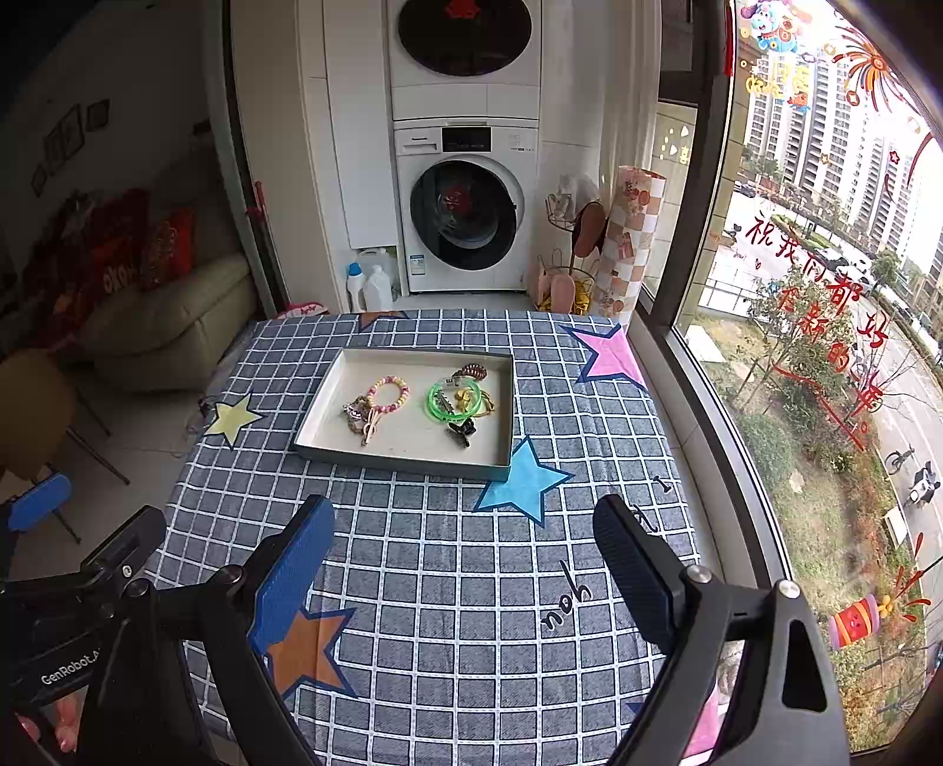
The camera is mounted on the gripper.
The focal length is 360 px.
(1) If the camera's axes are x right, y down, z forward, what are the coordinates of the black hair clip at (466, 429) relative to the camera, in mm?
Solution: (6, 36, 488)
